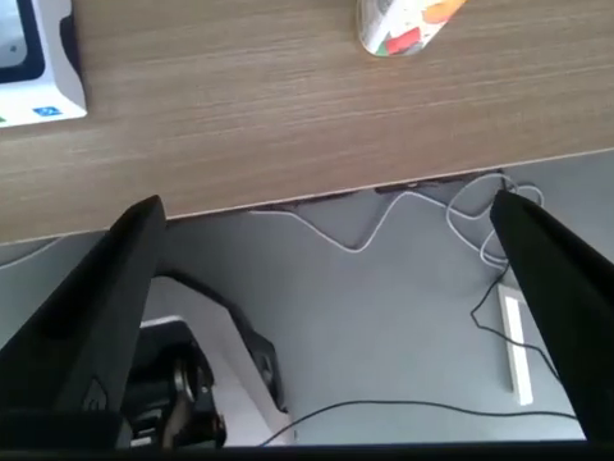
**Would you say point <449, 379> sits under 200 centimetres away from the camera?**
Yep.

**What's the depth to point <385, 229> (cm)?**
114.8

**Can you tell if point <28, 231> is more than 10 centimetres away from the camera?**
Yep.

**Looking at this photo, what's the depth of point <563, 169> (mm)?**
1190

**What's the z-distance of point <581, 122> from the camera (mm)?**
405

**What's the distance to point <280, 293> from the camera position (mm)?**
1114

